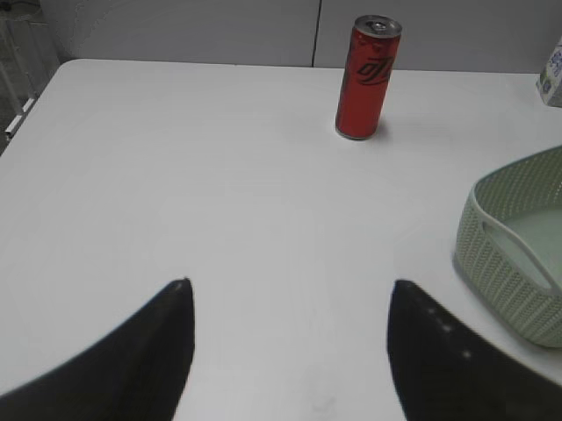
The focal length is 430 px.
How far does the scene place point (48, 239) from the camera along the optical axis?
43.4 cm

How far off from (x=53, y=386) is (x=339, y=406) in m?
0.310

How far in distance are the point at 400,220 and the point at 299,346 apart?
7.38 inches

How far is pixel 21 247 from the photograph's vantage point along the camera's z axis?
0.424 m

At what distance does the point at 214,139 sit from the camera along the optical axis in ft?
1.830

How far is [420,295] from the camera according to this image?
0.106m

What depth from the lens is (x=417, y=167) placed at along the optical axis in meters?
0.540

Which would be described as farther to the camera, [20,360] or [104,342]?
[20,360]

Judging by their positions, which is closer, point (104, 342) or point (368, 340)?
point (104, 342)

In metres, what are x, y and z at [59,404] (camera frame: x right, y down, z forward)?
(-0.033, 0.030, 0.063)

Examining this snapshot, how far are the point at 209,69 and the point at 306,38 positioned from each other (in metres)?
0.159

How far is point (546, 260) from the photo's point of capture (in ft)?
1.404

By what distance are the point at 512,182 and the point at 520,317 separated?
131 millimetres

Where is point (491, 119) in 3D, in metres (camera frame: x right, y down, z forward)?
(0.297, -0.113, 0.623)

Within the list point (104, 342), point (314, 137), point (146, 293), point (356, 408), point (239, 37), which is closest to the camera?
point (104, 342)

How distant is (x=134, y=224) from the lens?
1.484 ft

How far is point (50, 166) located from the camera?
0.506 m
